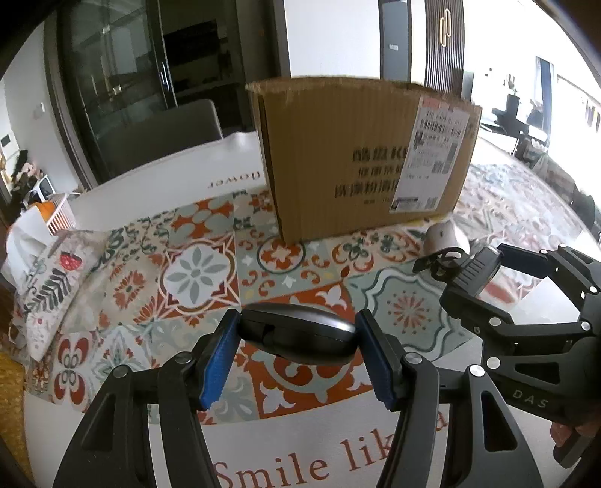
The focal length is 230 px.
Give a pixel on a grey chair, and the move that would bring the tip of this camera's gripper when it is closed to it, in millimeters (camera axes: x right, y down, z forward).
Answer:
(162, 131), offset (-391, -390, 380)

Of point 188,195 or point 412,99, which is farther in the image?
point 188,195

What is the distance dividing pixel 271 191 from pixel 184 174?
1.024 ft

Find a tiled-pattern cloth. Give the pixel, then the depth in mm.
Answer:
(195, 270), 230 mm

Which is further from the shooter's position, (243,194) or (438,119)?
(243,194)

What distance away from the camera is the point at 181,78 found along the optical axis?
2072mm

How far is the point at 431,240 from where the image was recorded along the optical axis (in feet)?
0.677

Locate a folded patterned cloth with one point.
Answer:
(49, 278)

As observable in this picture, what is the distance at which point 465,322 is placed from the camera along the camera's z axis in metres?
0.110

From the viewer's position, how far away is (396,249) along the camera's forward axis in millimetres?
230

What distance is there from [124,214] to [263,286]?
331mm

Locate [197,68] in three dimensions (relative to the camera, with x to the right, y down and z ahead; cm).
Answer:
(-130.1, -243.4, 204.3)

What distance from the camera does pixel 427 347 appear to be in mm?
156

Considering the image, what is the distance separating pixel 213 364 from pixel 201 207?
283mm

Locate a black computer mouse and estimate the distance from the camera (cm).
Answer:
(297, 332), 9.1 cm

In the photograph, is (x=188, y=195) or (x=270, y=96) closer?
(x=270, y=96)

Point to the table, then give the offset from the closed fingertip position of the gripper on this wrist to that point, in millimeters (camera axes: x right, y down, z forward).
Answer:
[180,169], offset (-249, -218, 293)

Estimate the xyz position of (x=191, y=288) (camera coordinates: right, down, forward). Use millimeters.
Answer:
(-108, 33, 215)

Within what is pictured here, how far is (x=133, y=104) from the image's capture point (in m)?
1.850

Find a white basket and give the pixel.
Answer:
[62,214]

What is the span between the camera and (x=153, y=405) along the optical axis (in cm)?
13.4

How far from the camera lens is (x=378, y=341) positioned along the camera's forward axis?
0.086 m

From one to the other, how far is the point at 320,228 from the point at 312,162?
0.073 metres
